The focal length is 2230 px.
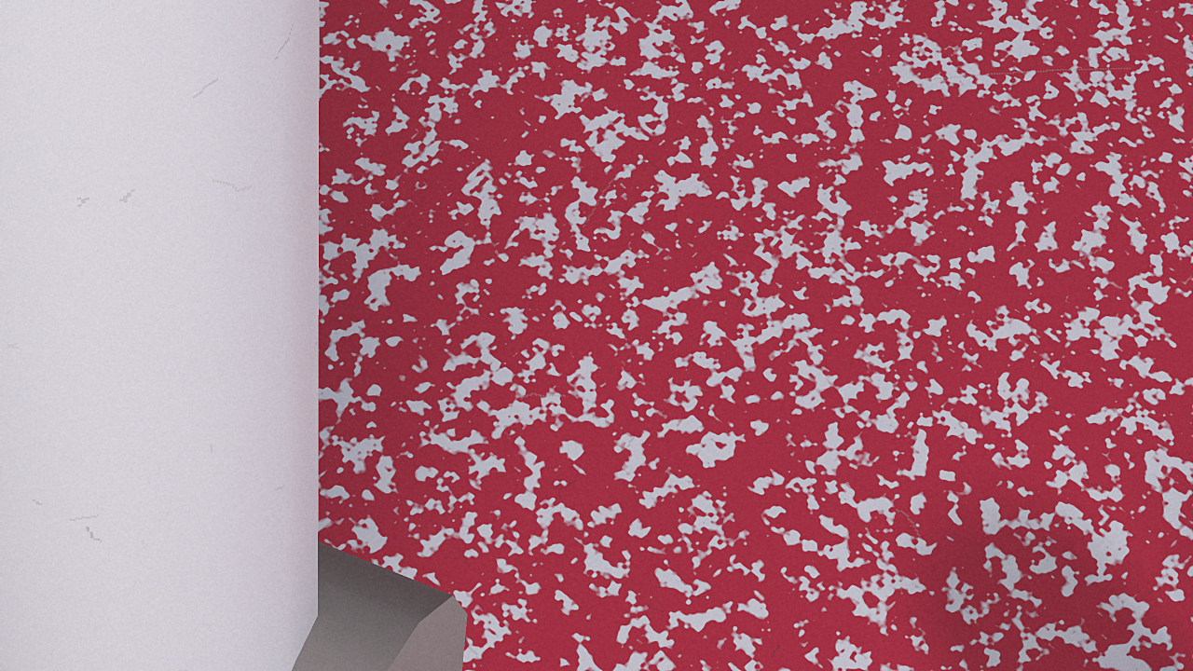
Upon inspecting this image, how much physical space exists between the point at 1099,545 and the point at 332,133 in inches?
10.56

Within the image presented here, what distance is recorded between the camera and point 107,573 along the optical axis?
0.313 metres

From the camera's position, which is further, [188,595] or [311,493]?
[311,493]

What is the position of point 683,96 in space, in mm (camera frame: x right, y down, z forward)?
(28, -77, 717)

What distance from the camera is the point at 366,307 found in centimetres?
67.7

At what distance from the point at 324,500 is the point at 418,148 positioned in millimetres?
125

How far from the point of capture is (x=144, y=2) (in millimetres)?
240

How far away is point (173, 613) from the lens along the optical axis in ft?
1.072

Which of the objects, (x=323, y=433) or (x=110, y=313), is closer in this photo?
(x=110, y=313)

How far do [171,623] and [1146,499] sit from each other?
0.390m

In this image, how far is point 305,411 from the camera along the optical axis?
32.7 cm

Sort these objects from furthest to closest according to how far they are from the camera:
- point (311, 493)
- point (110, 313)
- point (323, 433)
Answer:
point (323, 433), point (311, 493), point (110, 313)

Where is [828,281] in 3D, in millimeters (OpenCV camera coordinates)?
(71, -16, 684)

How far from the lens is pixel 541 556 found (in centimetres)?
63.8

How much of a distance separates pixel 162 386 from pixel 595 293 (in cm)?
39.7

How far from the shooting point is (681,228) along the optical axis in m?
0.693

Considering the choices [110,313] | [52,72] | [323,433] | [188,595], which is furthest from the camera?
[323,433]

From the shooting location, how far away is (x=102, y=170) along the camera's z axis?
25.5cm

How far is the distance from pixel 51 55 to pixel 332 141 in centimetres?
46.9

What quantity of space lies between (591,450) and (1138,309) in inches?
6.83

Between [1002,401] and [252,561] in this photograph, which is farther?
[1002,401]

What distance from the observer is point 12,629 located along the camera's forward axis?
0.324 metres

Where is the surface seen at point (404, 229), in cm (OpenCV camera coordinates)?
(-5.9, -3.3, 69.1)
